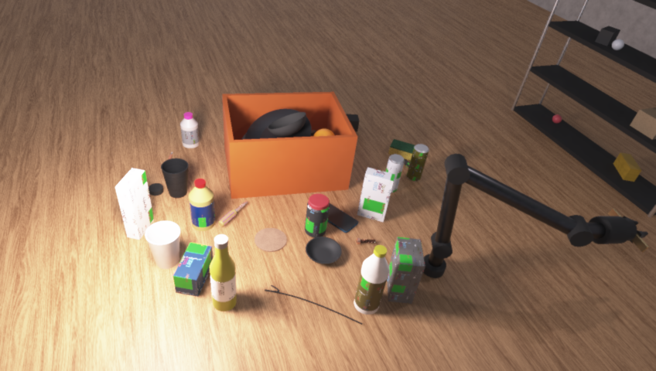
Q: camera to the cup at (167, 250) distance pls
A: Estimated at 46.4 inches.
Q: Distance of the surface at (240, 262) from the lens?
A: Approximately 50.3 inches.
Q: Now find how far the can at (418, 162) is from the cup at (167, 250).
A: approx 34.9 inches
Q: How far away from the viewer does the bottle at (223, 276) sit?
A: Roughly 41.9 inches from the viewpoint.
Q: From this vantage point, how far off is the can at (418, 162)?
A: 63.2 inches from the camera.
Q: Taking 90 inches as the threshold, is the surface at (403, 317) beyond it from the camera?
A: No
